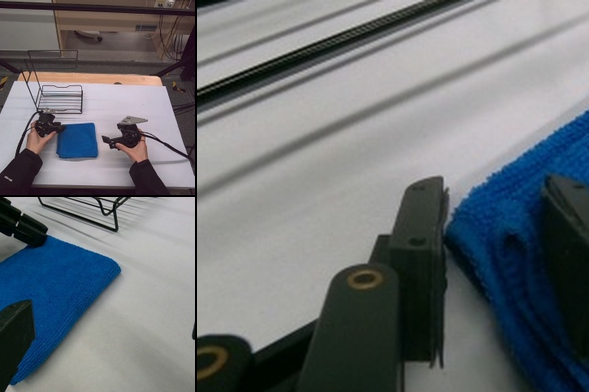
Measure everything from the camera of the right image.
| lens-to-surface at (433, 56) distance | 135 millimeters. |
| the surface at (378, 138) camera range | 123 millimeters. |
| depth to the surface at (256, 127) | 124 millimeters. |
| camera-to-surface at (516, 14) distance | 144 millimeters. |
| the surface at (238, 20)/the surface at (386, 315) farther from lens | The surface at (238, 20). |
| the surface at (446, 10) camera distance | 143 millimeters. |
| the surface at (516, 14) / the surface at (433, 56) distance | 37 millimeters. |
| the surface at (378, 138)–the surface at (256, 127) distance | 34 millimeters. |
